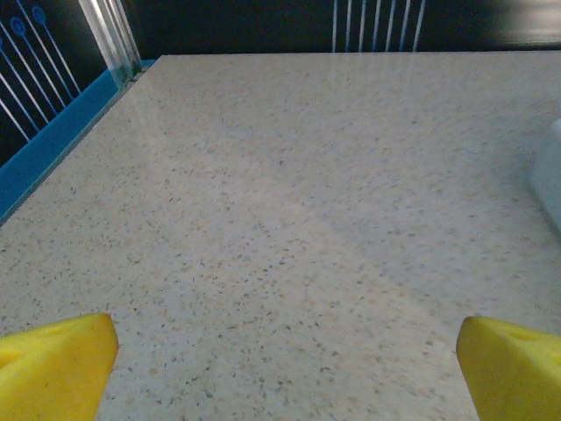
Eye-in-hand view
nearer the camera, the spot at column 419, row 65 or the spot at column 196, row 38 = spot at column 419, row 65
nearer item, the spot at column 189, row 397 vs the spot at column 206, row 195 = spot at column 189, row 397
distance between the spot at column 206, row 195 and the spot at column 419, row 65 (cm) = 32.5
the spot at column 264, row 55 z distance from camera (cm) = 48.6
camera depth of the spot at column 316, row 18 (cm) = 46.2
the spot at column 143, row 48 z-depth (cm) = 52.7
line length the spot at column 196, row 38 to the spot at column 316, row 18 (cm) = 17.9
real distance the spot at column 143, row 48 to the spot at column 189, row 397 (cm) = 52.1
